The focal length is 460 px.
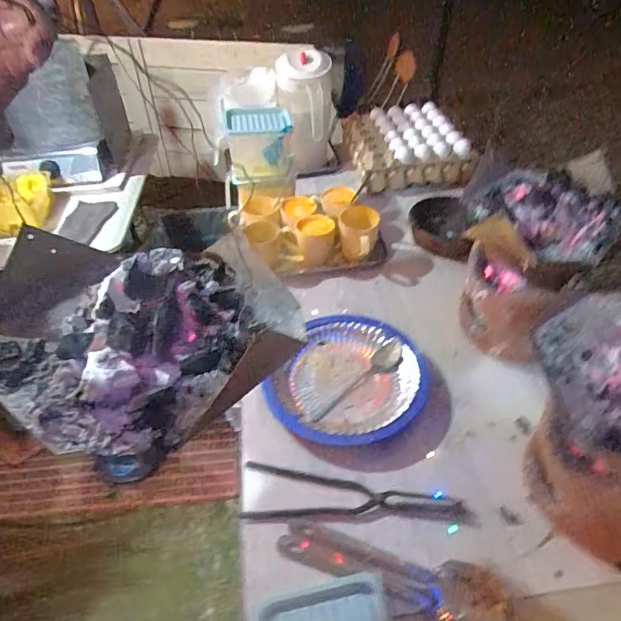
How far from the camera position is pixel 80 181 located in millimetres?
1357

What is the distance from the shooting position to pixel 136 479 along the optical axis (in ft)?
4.689

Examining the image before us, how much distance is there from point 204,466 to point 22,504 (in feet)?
1.757

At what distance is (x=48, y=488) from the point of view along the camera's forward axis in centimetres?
139.6

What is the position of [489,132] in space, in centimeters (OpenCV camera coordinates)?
(43.1, -42.7, 110.8)

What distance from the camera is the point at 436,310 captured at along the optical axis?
0.905 meters

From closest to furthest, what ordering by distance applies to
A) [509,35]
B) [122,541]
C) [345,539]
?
[345,539], [509,35], [122,541]

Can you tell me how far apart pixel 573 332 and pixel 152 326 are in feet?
1.464

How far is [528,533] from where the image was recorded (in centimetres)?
57.8

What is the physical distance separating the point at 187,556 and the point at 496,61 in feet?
4.952

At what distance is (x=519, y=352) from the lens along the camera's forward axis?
2.384 ft

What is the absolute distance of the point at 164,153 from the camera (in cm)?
207.7

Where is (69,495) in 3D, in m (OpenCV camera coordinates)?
(-0.732, 0.561, 1.403)

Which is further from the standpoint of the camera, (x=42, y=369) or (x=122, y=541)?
(x=122, y=541)

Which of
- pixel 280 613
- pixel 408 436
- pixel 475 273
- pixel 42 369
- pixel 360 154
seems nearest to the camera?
pixel 42 369

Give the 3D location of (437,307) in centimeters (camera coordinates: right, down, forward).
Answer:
(24.9, -0.5, 90.5)

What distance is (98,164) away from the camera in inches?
53.12

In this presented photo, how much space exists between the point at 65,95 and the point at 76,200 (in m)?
0.265

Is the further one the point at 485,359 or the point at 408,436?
the point at 485,359

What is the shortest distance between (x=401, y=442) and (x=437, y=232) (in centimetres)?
52.3

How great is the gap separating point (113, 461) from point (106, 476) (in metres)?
0.050

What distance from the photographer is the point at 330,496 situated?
24.43 inches

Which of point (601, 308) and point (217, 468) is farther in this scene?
point (217, 468)
